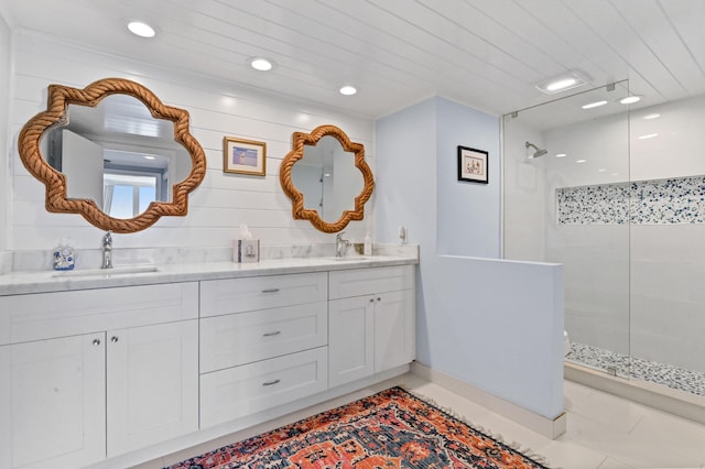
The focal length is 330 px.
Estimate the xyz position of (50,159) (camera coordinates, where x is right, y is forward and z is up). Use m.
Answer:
(-1.69, 1.86, 0.42)

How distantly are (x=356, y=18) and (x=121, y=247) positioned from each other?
1872mm

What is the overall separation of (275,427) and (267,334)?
0.57 m

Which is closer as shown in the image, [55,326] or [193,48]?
[55,326]

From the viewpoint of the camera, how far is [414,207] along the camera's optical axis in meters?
2.76

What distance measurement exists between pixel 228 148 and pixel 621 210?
318cm

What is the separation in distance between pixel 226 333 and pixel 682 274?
3.54 metres

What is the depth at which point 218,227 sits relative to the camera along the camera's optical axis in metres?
2.35

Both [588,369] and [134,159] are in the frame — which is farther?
[588,369]

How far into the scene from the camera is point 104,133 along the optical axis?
2016mm

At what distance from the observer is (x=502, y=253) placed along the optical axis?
10.1 feet

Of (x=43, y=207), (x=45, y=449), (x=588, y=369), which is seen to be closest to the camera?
(x=45, y=449)

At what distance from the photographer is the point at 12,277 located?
1.55m

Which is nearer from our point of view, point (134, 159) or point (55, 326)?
point (55, 326)

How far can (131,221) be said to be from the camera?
204 cm

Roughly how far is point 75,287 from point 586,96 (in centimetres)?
356

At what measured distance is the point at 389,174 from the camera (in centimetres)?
300

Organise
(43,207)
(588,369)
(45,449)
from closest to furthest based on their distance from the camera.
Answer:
(45,449), (43,207), (588,369)

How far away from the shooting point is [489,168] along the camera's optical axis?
3.00 meters

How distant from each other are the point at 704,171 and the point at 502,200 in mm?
1478

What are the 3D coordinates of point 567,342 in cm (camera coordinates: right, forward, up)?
(169, 262, -85)

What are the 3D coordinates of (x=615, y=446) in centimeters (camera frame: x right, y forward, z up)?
(144, 182, -116)

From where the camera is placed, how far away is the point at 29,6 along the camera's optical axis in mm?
1593
